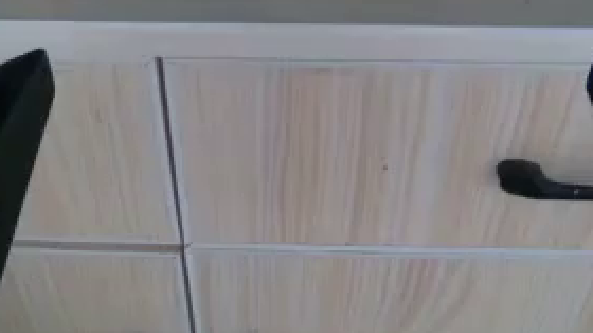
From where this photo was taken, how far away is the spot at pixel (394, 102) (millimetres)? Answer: About 355 millimetres
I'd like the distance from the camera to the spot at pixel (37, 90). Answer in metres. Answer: About 0.114 metres
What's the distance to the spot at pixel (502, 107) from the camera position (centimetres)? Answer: About 35.5 centimetres
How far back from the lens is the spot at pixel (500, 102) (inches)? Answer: About 13.9 inches
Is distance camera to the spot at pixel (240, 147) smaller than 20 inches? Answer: Yes
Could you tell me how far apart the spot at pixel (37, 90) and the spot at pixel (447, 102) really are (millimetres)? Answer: About 270 millimetres
